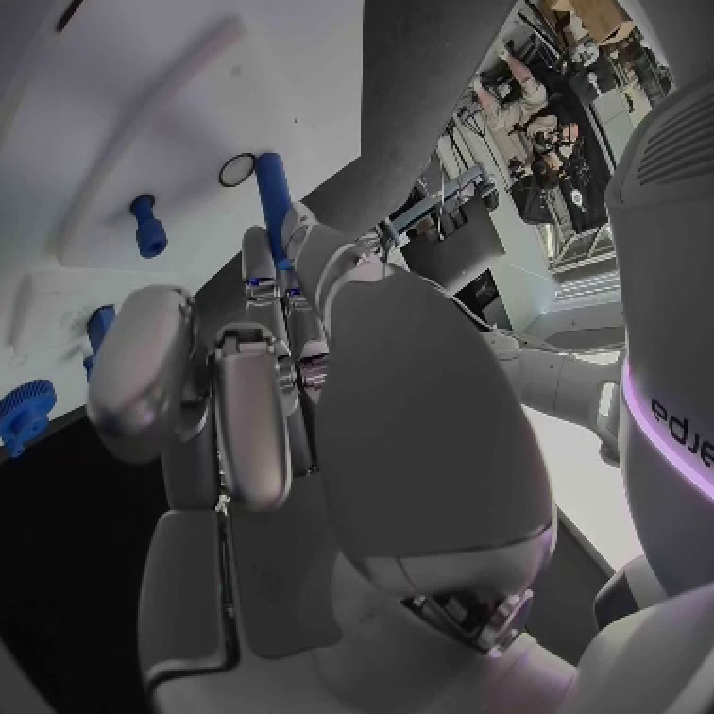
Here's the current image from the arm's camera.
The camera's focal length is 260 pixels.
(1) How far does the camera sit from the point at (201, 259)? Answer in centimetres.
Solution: I'd say 16.7 cm.
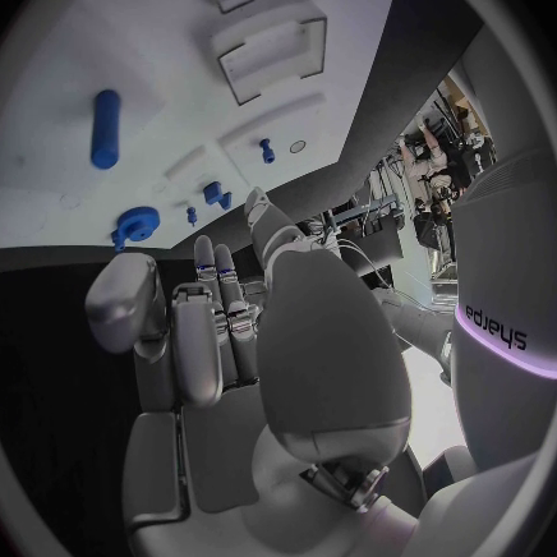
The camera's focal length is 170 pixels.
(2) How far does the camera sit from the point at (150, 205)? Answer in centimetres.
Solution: I'd say 17.0 cm.
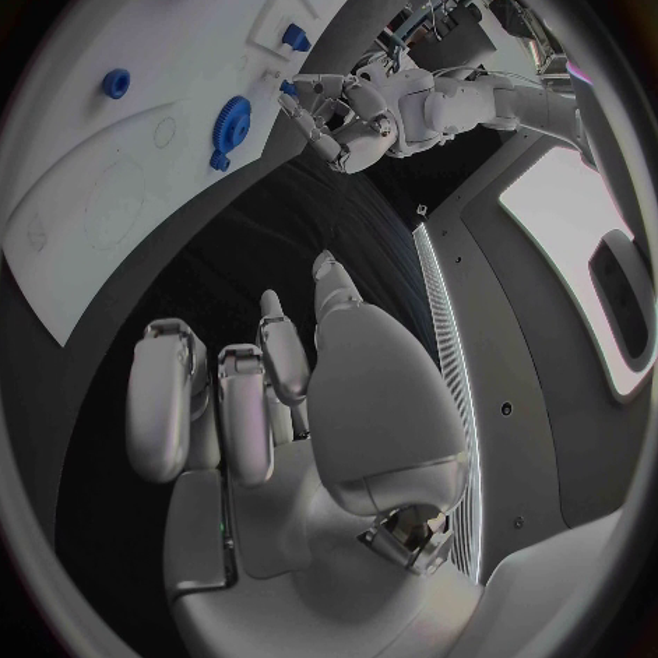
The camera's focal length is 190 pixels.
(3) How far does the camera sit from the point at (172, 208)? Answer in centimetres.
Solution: I'd say 14.2 cm.
